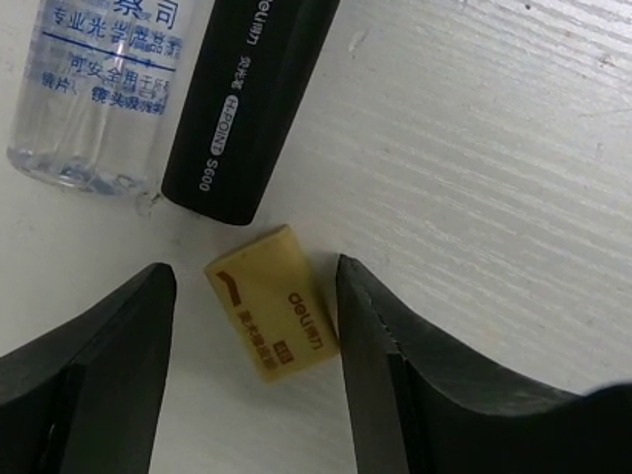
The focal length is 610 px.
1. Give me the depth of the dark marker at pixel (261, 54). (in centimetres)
13.0
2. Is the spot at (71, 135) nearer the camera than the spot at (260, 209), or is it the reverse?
spot at (71, 135)
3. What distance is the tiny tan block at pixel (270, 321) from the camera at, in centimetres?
14.5
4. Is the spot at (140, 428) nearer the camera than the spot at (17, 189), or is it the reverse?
spot at (140, 428)
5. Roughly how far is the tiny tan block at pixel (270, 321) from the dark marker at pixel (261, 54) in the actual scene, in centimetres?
6.2
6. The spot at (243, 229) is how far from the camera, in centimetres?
15.2
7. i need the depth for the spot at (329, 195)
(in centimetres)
14.8
